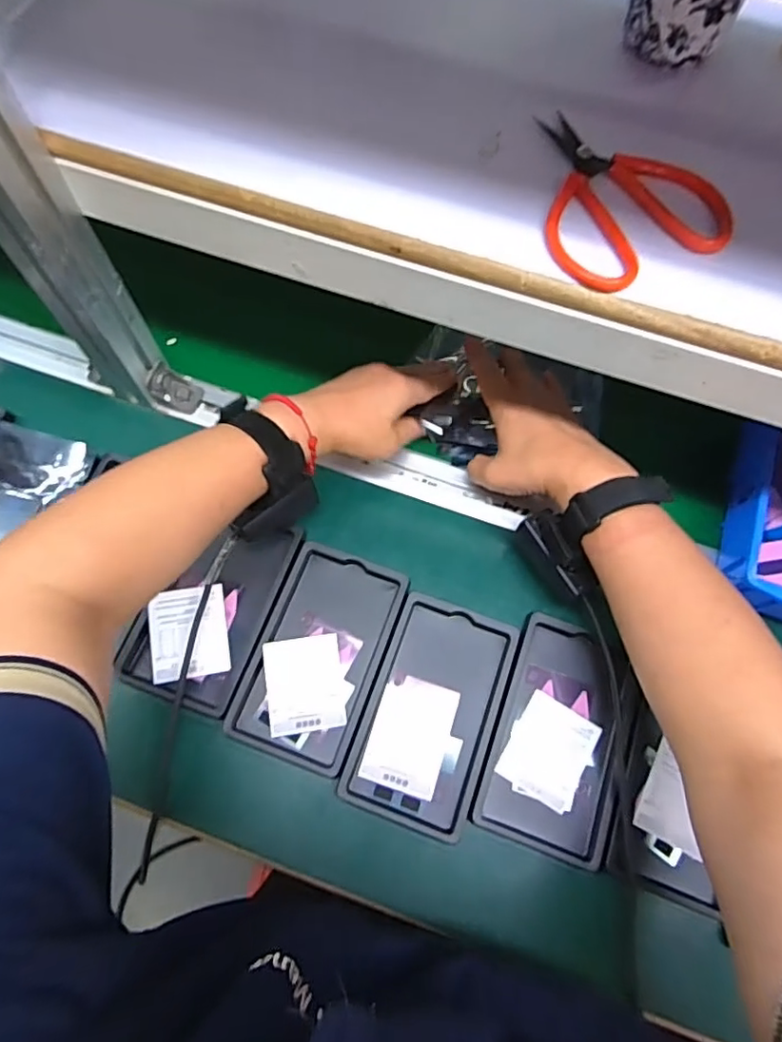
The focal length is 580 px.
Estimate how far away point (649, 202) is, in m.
0.32
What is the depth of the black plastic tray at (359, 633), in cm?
45.0
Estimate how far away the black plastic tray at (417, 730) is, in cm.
44.1
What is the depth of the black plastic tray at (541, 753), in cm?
43.4
